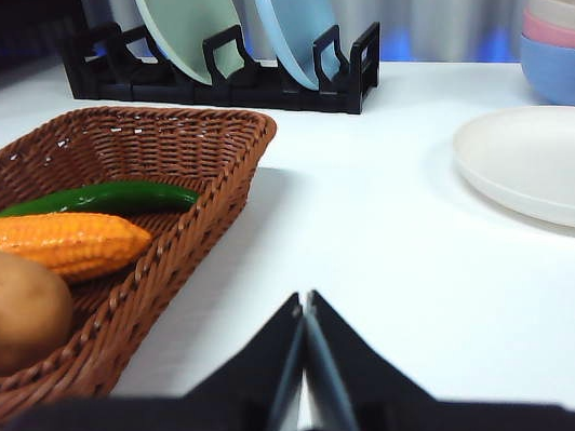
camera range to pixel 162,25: 0.585 m
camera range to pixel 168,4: 0.608 m
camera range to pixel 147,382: 0.257 m
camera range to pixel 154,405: 0.057 m
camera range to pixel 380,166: 0.453 m
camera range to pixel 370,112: 0.577 m
